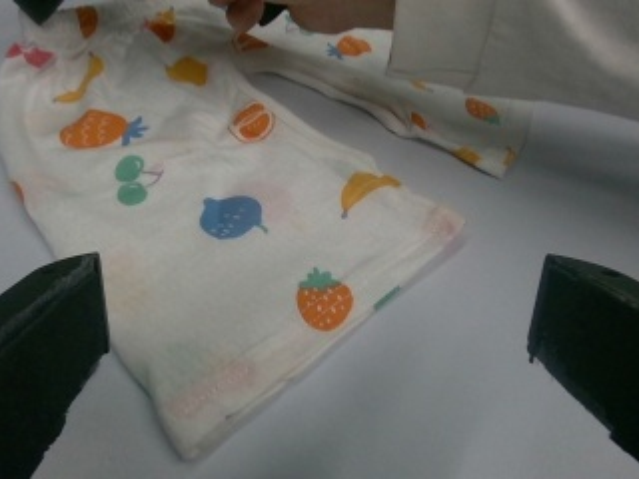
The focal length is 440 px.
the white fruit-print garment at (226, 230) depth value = 194 mm.
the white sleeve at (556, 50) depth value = 205 mm.
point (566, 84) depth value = 215 mm.
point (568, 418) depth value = 170 mm.
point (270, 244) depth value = 193 mm.
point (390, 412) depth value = 157 mm.
